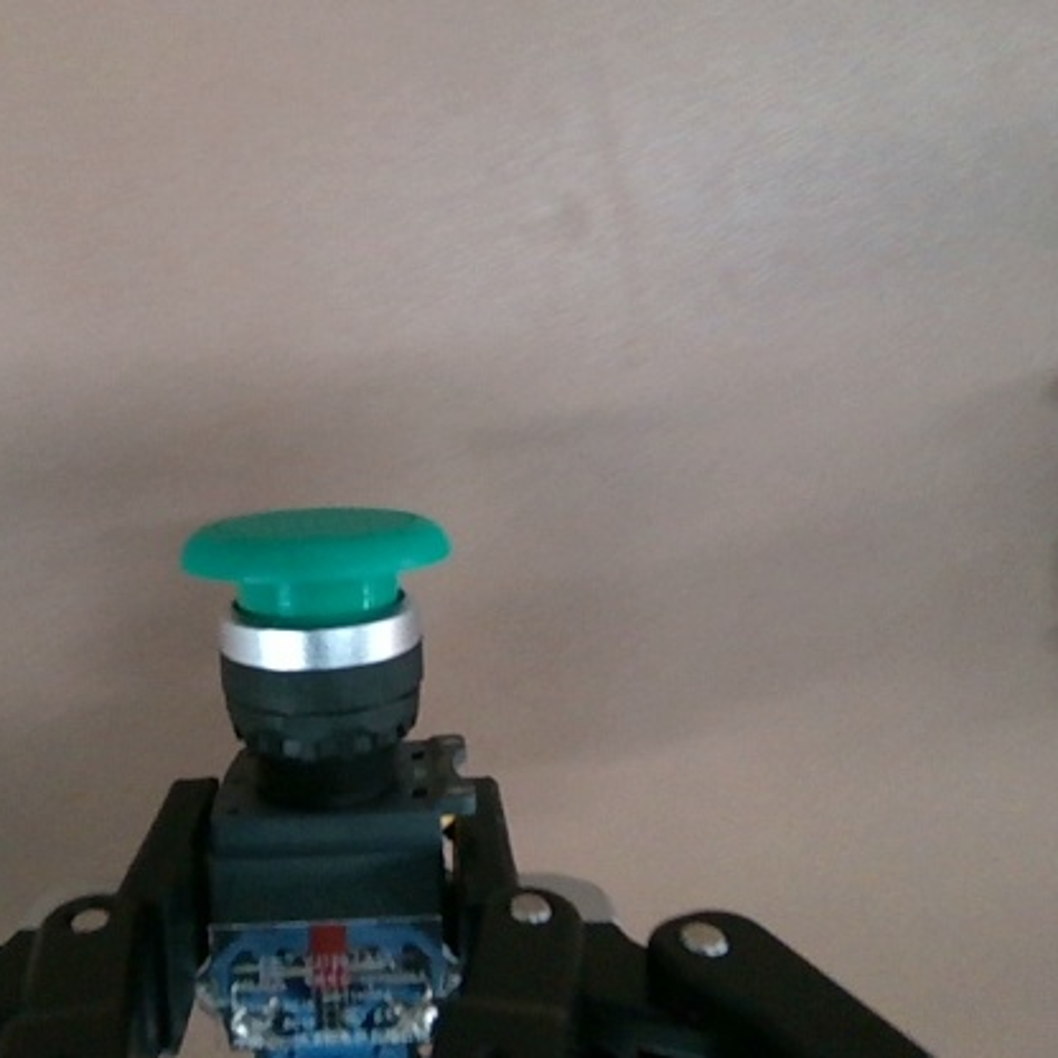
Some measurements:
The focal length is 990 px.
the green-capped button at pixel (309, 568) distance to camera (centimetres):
13.3
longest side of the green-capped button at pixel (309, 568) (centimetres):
3.3
